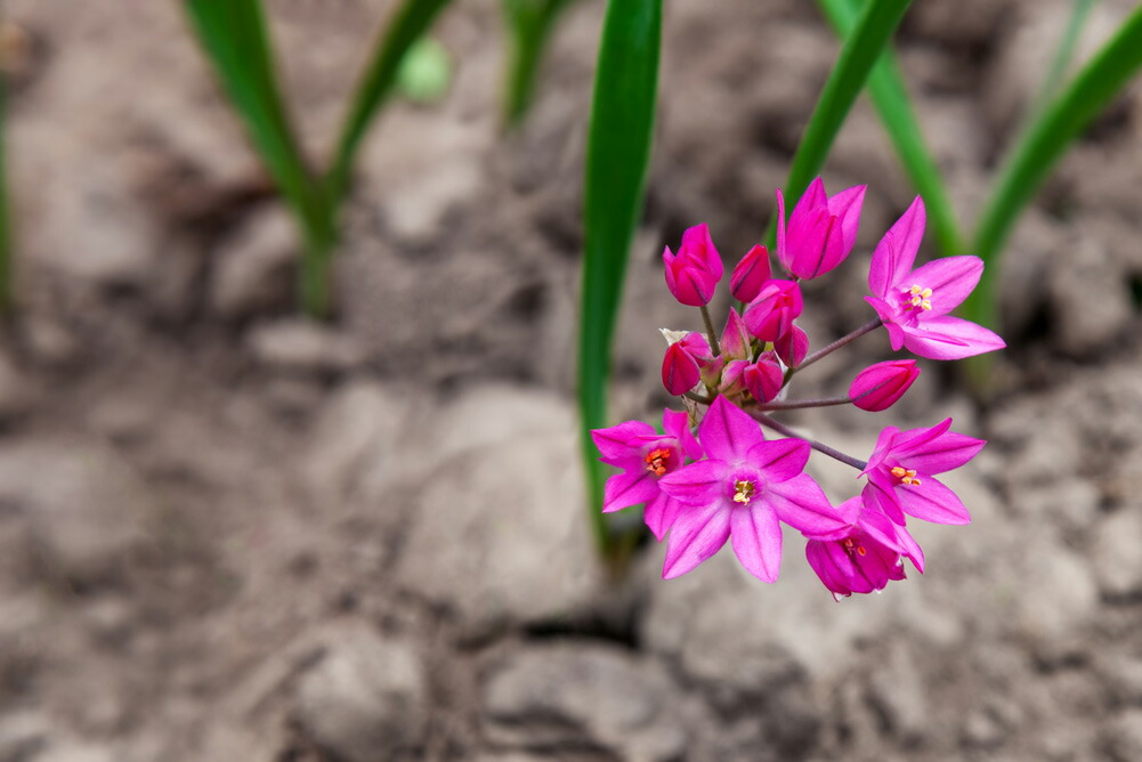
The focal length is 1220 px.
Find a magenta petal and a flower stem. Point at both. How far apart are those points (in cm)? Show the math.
Magenta petal: pixel (897, 250), depth ≈ 13.5 cm
Flower stem: pixel (811, 442), depth ≈ 14.0 cm
Gap across the image ≈ 2.3 cm
Depth gap = 14.0 - 13.5 = 0.5 cm
Distance = √(gap across the image² + depth gap²) = √(2.3² + 0.5²) = 2.4 cm
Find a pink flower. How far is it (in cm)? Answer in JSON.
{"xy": [742, 497], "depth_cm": 12.8}
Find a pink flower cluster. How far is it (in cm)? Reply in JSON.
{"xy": [758, 388], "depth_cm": 12.8}
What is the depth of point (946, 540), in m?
0.206
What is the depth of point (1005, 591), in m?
0.200
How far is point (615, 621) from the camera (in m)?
0.207
